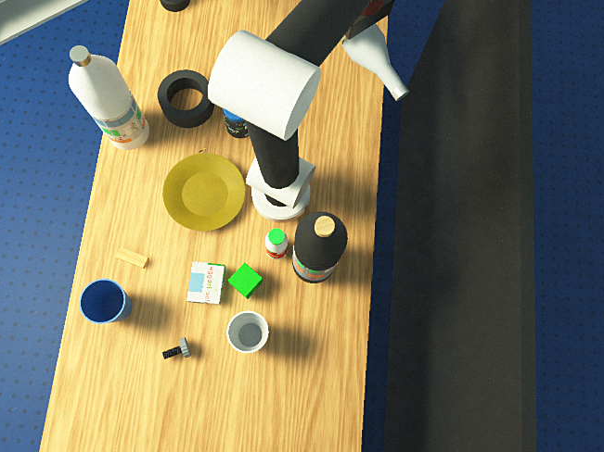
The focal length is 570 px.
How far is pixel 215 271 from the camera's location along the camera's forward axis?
3.699ft

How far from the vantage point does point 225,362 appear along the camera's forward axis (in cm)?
111.1

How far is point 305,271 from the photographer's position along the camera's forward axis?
1.047 metres

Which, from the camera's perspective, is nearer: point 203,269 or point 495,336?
point 495,336

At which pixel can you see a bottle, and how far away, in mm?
[108,98], 996 mm

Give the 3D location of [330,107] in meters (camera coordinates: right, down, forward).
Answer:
(0.064, -0.262, 1.252)

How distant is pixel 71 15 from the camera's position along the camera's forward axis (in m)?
2.023

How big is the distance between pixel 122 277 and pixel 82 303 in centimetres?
12.0

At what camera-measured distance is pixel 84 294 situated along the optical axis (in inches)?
41.09

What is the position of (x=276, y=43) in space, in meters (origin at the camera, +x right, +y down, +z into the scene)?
(-0.030, -0.212, 0.653)

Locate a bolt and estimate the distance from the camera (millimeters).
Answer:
(178, 349), 1090 millimeters

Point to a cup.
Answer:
[247,332]

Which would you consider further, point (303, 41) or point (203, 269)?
point (203, 269)

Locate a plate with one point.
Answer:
(203, 192)

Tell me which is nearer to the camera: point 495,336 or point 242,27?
point 495,336

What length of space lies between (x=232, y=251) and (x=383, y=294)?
30.95 inches

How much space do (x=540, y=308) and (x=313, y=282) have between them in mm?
1030

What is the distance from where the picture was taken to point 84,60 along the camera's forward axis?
36.23 inches

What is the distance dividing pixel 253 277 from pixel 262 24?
59.6cm

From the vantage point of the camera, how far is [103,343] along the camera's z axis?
111.2 cm

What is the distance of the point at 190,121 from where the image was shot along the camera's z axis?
1200mm
